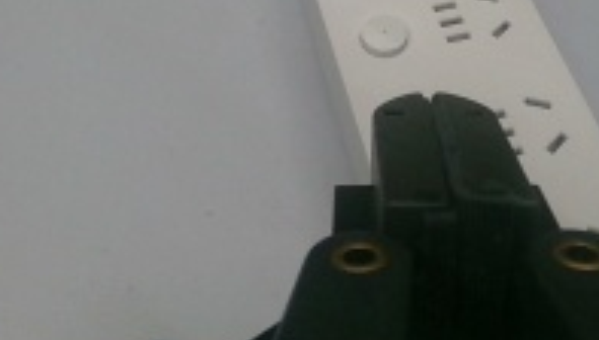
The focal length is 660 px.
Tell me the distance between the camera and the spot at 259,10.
Roughly 24.7 centimetres
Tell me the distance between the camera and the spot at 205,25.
Roughly 24.6 centimetres
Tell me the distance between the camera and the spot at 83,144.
Roughly 22.7 centimetres
